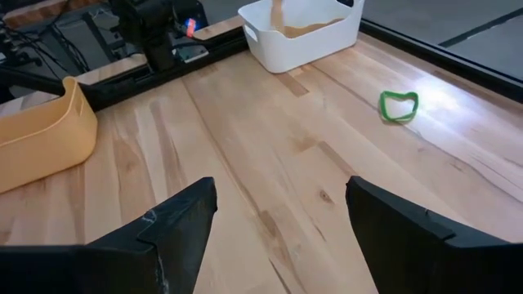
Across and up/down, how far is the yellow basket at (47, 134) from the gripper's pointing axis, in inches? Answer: In the end effector's frame, pointing the fingers straight at the yellow basket at (47, 134) calls for a shift of 11.1 inches to the left and 1.9 inches down.
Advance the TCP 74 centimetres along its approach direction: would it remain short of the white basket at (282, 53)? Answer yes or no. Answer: No.
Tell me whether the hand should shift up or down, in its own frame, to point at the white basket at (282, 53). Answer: To aim directly at the white basket at (282, 53), the end effector must shift, in its own frame, up.
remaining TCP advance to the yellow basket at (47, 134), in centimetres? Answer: The forward distance from the fingertips along the approach axis to the yellow basket at (47, 134) is 22.4 centimetres.
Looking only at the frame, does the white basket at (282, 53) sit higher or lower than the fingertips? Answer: In the frame, the white basket at (282, 53) appears higher than the fingertips.
